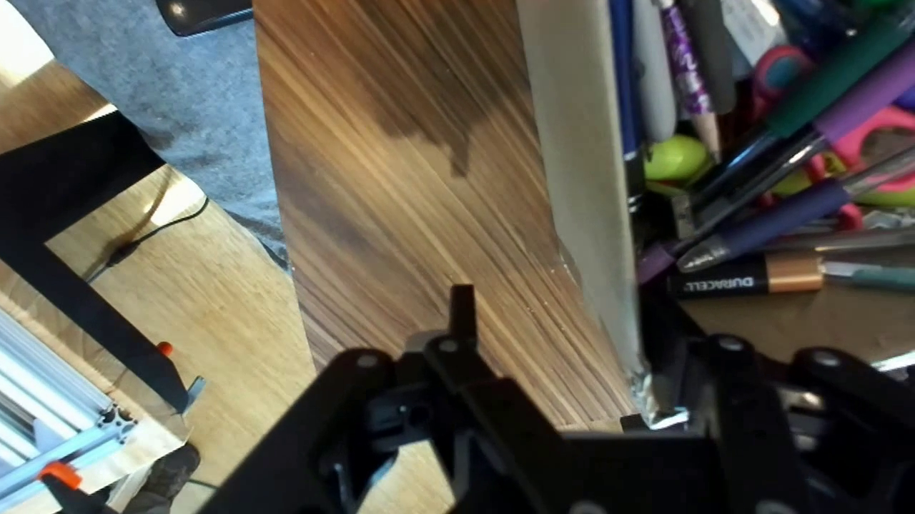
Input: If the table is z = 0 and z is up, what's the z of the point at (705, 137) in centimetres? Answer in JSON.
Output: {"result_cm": 6.6}
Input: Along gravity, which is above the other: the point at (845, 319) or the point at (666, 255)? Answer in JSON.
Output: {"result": "point at (845, 319)"}
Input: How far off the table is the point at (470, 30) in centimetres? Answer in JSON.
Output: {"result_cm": 0.0}
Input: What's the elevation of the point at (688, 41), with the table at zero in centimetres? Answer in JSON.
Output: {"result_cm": 6.5}
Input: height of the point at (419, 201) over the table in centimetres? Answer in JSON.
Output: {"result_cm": 0.0}
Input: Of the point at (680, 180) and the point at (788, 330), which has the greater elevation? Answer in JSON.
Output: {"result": "point at (788, 330)"}
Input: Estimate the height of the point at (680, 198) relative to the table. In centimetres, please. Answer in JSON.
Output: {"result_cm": 6.6}
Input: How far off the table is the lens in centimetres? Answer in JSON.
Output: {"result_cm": 21.9}
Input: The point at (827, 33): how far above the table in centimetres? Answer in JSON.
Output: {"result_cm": 6.9}
